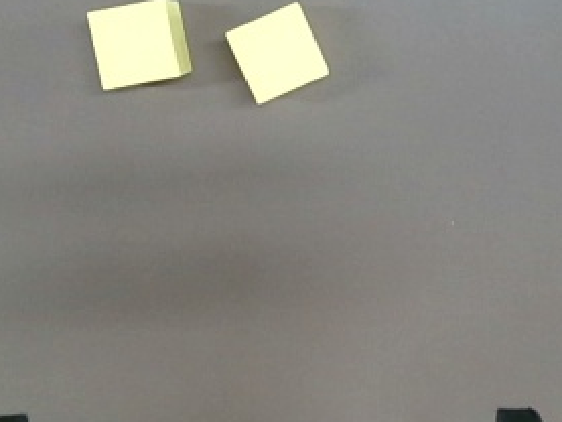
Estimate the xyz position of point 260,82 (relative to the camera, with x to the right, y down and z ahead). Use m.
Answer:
(-0.015, -0.100, 0.601)

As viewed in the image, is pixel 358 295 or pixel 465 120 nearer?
pixel 465 120

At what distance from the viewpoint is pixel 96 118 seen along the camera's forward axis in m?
0.677

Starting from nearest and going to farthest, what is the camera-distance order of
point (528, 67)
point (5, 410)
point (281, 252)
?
point (528, 67) < point (281, 252) < point (5, 410)

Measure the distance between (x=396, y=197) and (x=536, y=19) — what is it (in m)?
0.191

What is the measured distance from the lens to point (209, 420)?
2.418ft

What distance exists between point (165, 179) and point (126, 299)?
0.115m

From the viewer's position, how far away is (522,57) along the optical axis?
2.108 feet

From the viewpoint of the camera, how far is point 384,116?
661 millimetres

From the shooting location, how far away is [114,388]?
73.5 cm

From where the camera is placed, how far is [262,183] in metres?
0.682

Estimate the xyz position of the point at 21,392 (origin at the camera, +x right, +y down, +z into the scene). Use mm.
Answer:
(-236, 164, 742)

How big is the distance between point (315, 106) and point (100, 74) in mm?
179

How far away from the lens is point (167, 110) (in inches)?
26.44

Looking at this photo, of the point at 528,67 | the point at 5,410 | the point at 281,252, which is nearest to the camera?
the point at 528,67

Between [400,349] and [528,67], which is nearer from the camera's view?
[528,67]

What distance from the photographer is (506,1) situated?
2.075ft

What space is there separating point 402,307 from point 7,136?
0.375 m

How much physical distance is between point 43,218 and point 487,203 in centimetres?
38.8

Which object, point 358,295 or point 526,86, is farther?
point 358,295

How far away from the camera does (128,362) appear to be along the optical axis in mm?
728

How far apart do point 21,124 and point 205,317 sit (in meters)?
0.233

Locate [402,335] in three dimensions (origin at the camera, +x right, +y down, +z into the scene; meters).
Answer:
(0.109, 0.110, 0.707)
